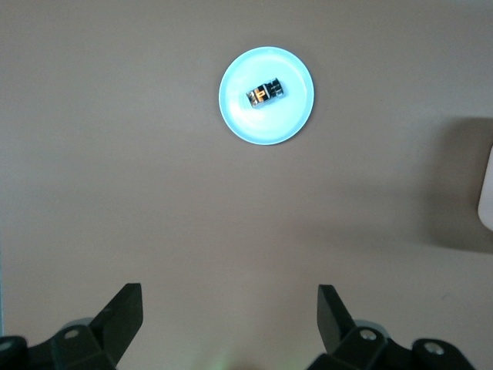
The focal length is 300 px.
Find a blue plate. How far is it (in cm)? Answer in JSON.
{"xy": [269, 123], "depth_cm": 59.8}
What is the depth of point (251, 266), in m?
0.657
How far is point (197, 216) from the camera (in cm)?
65.6
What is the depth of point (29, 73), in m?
0.655
